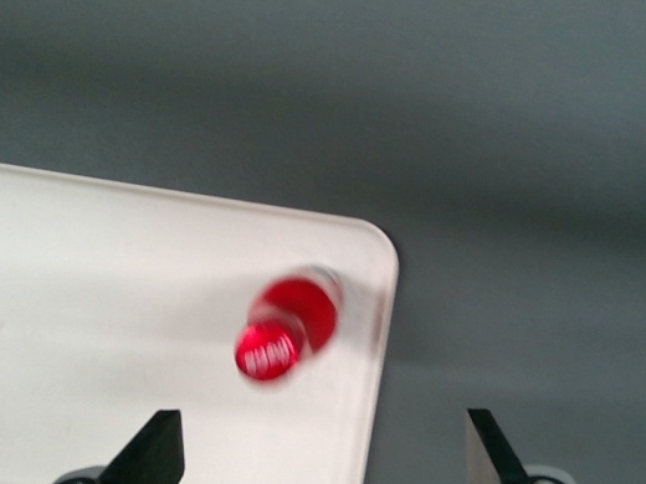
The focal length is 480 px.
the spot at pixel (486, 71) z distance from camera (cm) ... 36.5
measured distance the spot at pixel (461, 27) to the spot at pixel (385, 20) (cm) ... 5.9
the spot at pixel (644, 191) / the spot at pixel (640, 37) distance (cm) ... 11.9
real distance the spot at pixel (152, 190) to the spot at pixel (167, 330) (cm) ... 10.9
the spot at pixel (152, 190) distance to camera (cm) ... 37.6
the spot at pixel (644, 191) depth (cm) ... 35.8
